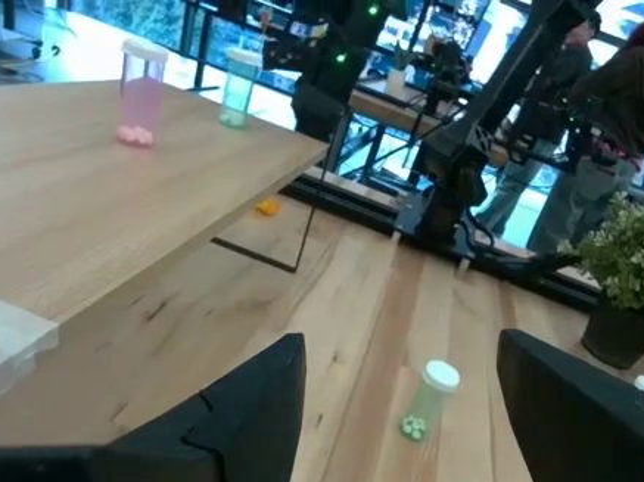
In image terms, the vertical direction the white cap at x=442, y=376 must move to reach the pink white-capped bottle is up.
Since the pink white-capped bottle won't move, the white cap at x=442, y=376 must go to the left in the image to meet it.
